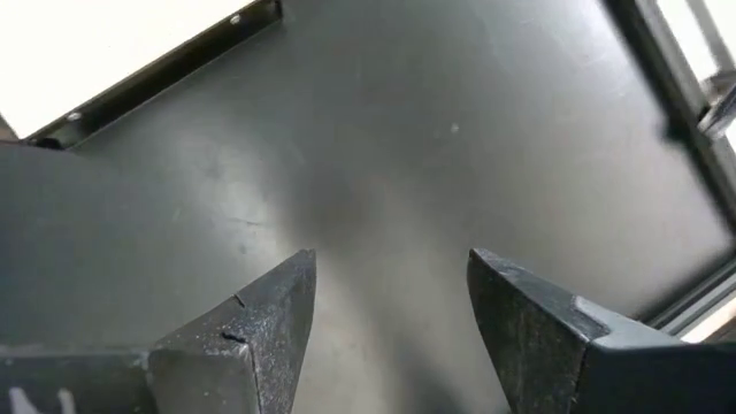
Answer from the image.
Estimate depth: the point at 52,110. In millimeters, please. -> 249
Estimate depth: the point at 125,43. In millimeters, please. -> 255
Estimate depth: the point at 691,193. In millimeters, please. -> 359
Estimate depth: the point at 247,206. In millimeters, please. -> 311
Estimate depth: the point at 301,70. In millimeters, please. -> 315
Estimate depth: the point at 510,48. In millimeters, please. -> 336
